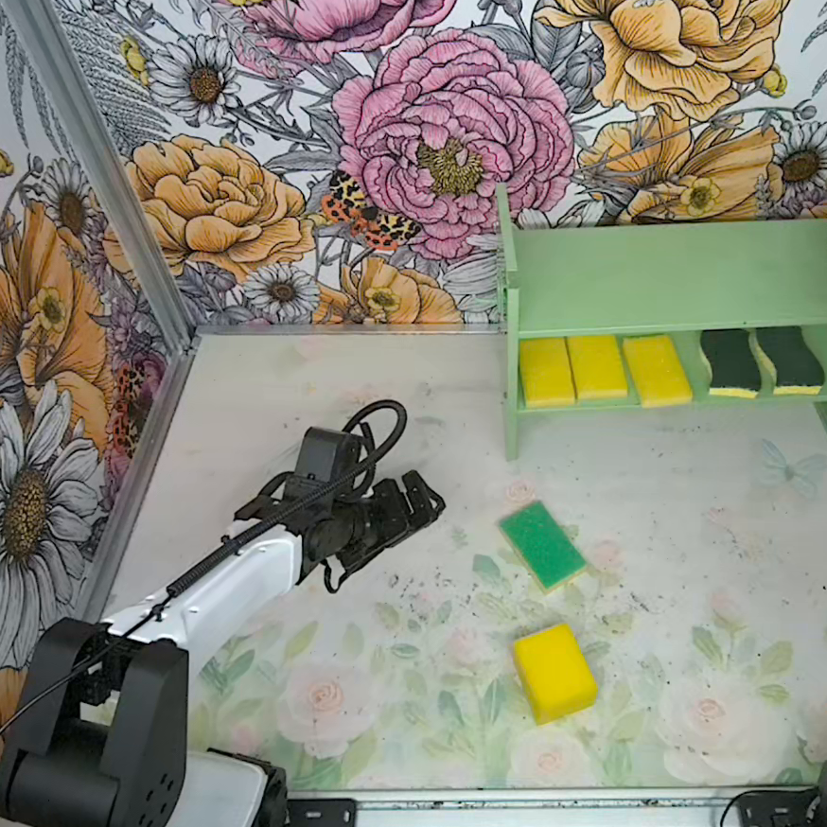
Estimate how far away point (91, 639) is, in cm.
45.1
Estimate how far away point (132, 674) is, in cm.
43.7
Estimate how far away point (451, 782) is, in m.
0.79
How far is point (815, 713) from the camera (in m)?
0.84
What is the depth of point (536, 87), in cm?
96.7
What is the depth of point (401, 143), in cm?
102.7
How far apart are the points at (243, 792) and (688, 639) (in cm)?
53.6
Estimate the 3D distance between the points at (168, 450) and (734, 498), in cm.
84.1
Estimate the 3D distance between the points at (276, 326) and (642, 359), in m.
0.67
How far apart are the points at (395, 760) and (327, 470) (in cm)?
35.5
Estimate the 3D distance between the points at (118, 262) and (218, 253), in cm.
14.6
